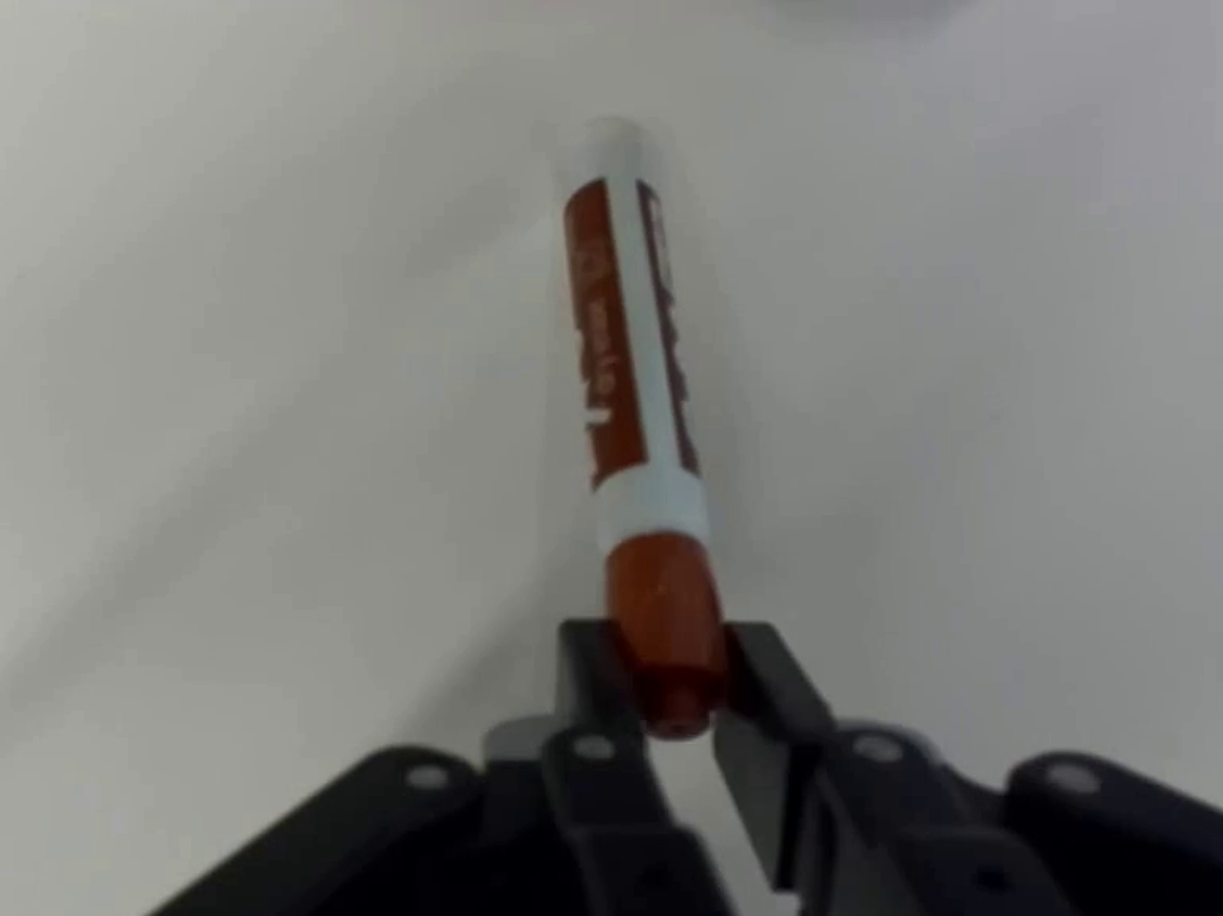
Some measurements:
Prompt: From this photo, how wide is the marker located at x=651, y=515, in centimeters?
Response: 1.6 centimeters

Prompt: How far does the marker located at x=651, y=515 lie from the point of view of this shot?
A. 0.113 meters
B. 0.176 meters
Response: B. 0.176 meters

